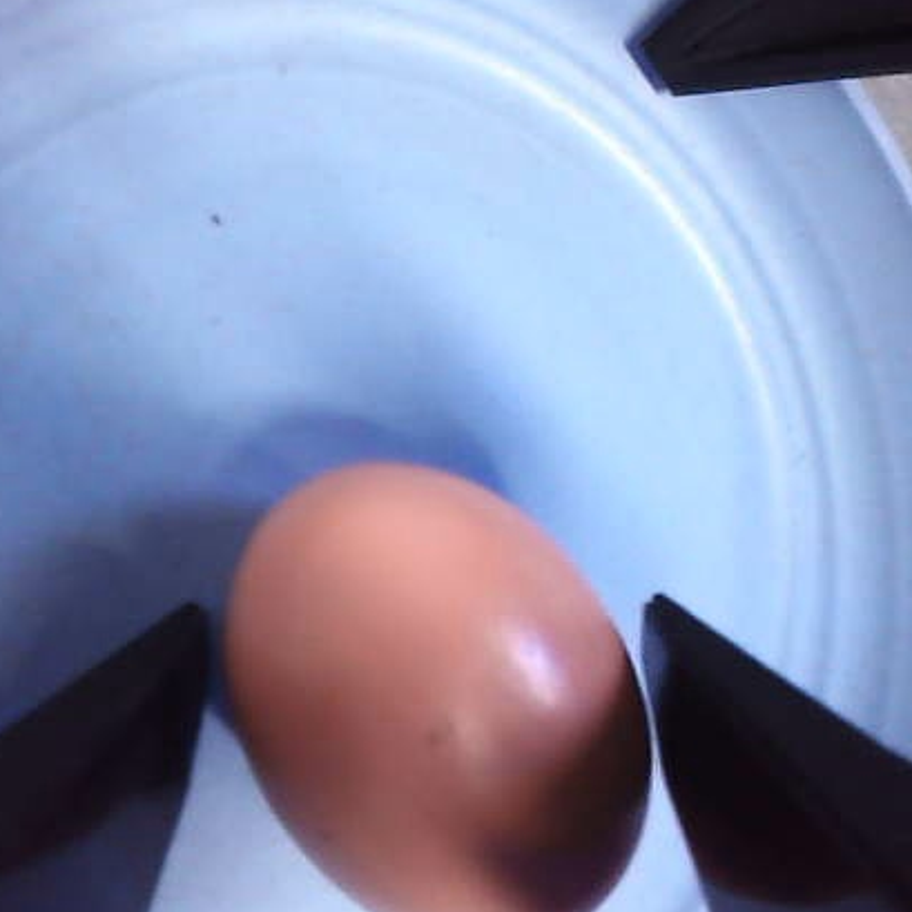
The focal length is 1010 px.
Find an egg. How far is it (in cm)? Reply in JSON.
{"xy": [440, 692], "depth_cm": 10.4}
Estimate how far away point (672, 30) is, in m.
0.161
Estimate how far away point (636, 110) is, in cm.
17.0
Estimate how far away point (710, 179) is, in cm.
17.6
